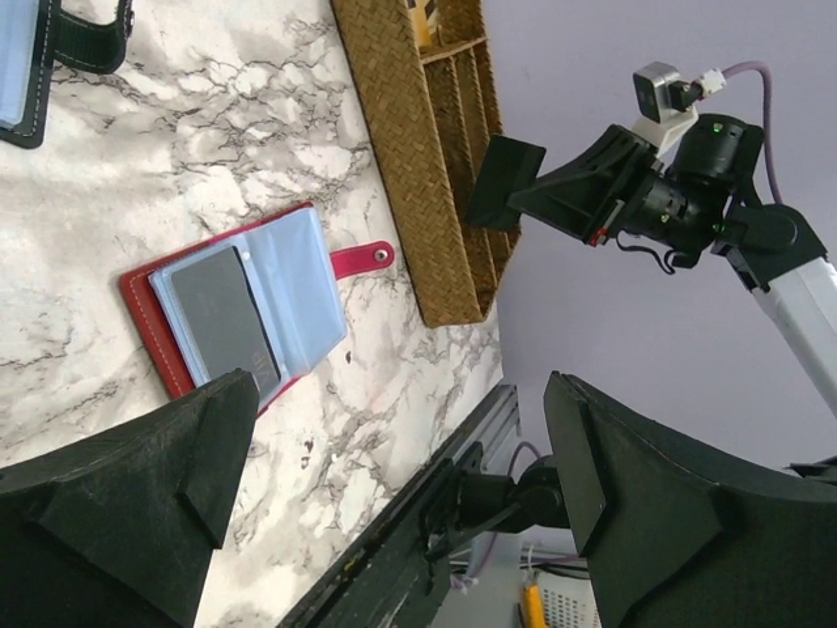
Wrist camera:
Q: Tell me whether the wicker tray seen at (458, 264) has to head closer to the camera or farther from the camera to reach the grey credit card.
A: closer
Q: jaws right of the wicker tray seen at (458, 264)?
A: No.
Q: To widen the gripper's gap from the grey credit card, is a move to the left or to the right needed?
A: right
